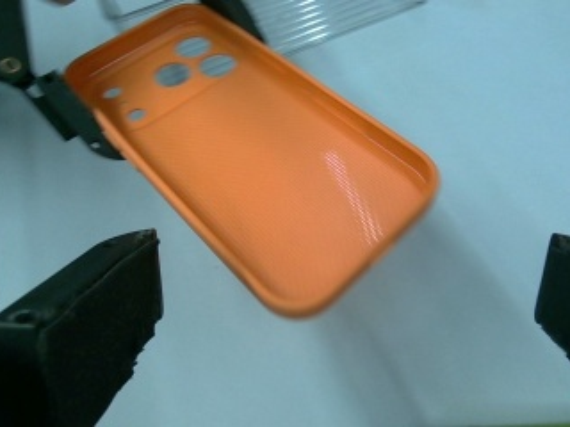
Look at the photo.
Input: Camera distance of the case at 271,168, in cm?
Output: 15.7 cm
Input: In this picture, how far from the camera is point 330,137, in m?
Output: 0.160 m
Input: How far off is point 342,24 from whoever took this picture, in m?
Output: 0.336 m
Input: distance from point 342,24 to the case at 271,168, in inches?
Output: 9.4 in
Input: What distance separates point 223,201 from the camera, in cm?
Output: 15.3 cm
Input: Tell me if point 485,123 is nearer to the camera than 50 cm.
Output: Yes
